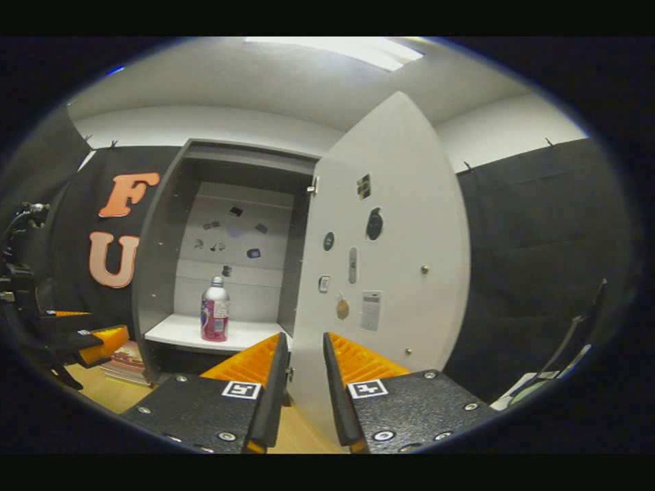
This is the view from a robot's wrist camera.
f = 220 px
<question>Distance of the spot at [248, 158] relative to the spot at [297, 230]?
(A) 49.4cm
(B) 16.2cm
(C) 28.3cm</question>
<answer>C</answer>
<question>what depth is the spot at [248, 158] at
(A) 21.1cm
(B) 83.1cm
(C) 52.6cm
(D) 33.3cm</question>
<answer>C</answer>
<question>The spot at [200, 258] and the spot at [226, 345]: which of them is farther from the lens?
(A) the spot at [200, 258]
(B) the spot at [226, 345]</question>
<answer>A</answer>
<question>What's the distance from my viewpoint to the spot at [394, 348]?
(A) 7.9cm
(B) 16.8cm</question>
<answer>B</answer>
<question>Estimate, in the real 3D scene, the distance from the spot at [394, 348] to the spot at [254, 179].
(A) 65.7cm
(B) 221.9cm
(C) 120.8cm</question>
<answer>A</answer>
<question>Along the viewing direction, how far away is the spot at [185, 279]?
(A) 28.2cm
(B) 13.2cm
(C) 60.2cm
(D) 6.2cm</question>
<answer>C</answer>
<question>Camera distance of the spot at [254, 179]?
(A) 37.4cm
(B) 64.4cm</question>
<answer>B</answer>
